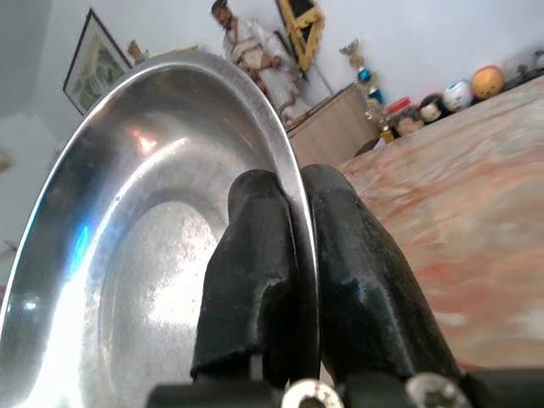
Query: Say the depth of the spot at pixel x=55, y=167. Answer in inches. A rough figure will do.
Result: roughly 7 inches
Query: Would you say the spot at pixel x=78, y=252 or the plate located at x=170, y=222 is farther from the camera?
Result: the spot at pixel x=78, y=252
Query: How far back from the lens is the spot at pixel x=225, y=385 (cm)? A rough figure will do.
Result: roughly 7 centimeters
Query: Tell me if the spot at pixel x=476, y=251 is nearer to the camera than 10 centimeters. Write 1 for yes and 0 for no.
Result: 0
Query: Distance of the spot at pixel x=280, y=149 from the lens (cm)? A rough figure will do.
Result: roughly 8 centimeters
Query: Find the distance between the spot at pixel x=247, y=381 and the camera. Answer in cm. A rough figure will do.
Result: roughly 7 centimeters
